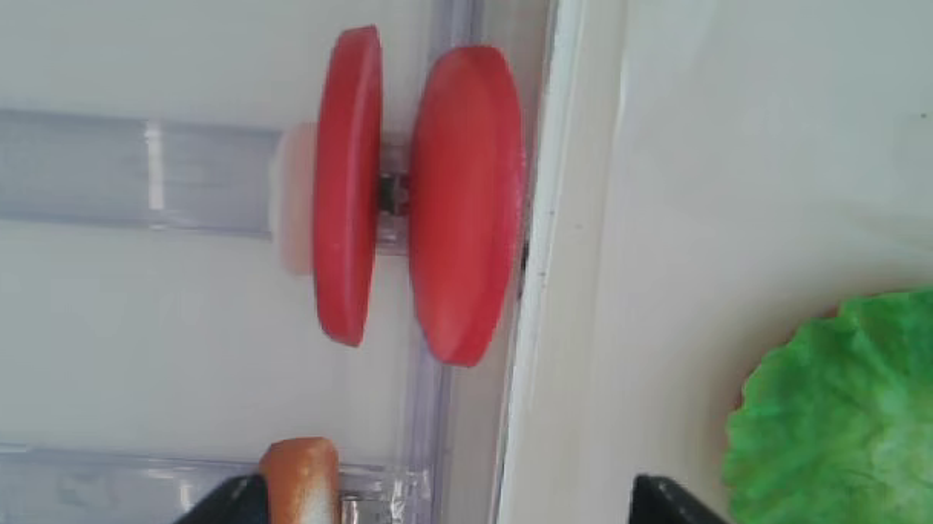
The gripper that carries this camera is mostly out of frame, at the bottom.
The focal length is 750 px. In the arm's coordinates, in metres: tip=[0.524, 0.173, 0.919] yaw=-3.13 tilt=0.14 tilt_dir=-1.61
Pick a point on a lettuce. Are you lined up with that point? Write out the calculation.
Lettuce: pixel (829, 458)
Going straight down, the gripper lands at: (444, 374)
Offset right in the image ~ 0.127 m
Offset up in the image ~ -0.043 m
Image right, in the arm's axes = (cos(yaw), sin(yaw)) = (cos(-3.13), sin(-3.13)) = (-1.000, -0.012)
Image up, in the arm's axes = (-sin(yaw), cos(yaw)) = (0.012, -1.000)
Move = offset right * image right + offset up * image up = 0.127 * (-1.000, -0.012) + (-0.043) * (0.012, -1.000) = (-0.128, 0.041) m
Goal = tip + move = (0.524, 0.173) + (-0.128, 0.041) = (0.396, 0.214) m
Distance to move = sqrt((-0.128)**2 + 0.041**2) = 0.134 m
Lined up (within 0.02 m)? 0.134 >= 0.02, so no
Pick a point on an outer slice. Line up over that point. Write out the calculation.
Outer slice: pixel (468, 147)
Going straight down, the gripper lands at: (444, 374)
Offset right in the image ~ 0.006 m
Offset up in the image ~ 0.056 m
Image right, in the arm's axes = (cos(yaw), sin(yaw)) = (cos(-3.13), sin(-3.13)) = (-1.000, -0.012)
Image up, in the arm's axes = (-sin(yaw), cos(yaw)) = (0.012, -1.000)
Move = offset right * image right + offset up * image up = 0.006 * (-1.000, -0.012) + 0.056 * (0.012, -1.000) = (-0.005, -0.056) m
Goal = tip + move = (0.524, 0.173) + (-0.005, -0.056) = (0.519, 0.117) m
Distance to move = sqrt((-0.005)**2 + (-0.056)**2) = 0.056 m
Lined up before the move (within 0.02 m)? 0.056 >= 0.02, so no
